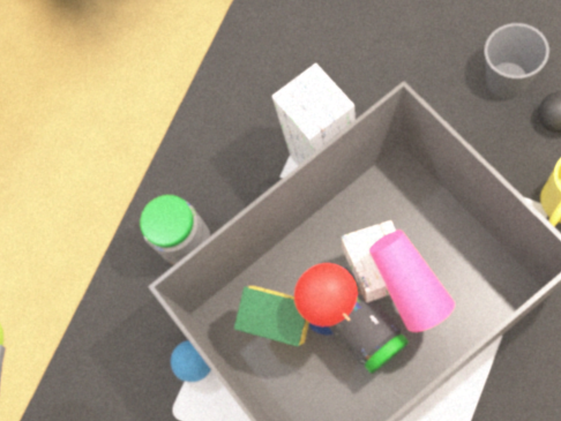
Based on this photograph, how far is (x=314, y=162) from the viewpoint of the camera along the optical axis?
2.912ft

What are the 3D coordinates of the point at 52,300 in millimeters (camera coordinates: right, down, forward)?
(-576, 228, 1804)

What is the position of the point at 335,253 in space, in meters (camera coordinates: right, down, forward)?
(0.077, 0.060, 1.006)

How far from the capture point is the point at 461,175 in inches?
36.62

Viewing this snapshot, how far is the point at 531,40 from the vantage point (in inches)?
39.76

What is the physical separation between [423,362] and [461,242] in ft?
0.573

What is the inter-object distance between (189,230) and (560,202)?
48.3 cm

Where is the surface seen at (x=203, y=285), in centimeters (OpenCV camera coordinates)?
(-10.2, 10.0, 95.5)

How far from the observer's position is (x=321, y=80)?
0.887 meters

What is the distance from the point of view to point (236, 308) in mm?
999

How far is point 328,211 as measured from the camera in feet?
3.374

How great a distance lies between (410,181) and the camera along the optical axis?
1.026 m

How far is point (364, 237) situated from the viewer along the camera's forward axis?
3.021 ft

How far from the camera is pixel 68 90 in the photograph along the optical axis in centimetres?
200.5
